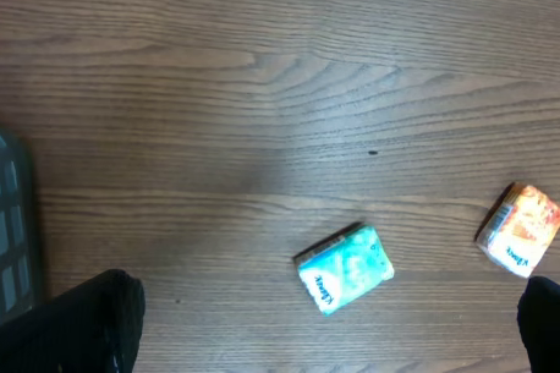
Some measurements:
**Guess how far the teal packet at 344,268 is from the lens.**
341 mm

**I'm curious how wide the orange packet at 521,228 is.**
60 mm

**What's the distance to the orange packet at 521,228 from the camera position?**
368 mm

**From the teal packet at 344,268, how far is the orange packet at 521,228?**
171 mm

